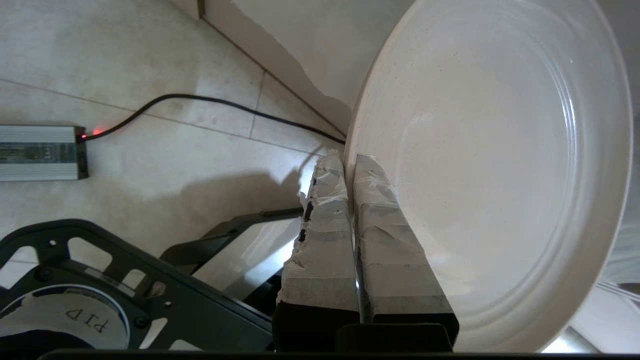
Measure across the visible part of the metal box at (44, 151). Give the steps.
Physical size: about 9.7 cm
Edges: (44, 125), (44, 180)
Size in the image = 180 - 125 = 55 px
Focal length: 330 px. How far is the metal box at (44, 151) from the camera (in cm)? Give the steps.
Distance from the camera = focal length * physical size / size in the image = 330 * 9.7 / 55 = 58.2 cm
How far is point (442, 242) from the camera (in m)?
0.172
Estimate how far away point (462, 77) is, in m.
0.162
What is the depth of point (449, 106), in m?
0.163
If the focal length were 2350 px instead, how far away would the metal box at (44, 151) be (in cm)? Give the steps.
Distance from the camera = focal length * physical size / size in the image = 2350 * 9.7 / 55 = 414.5 cm
